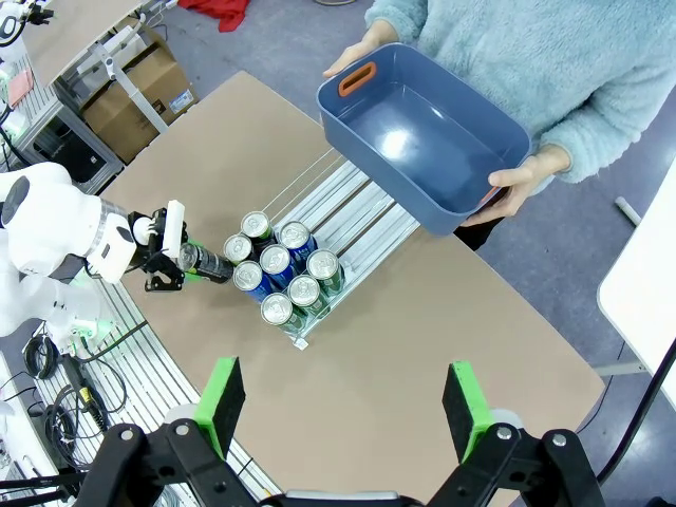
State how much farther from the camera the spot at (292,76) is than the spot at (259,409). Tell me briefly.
The spot at (292,76) is 1.321 metres farther back.
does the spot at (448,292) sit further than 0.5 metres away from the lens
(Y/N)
Y.
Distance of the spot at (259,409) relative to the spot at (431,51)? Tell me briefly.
I get 0.742 metres.
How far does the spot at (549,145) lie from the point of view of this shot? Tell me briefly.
Looks like 0.509 metres.
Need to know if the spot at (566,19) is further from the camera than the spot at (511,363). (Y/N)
N.
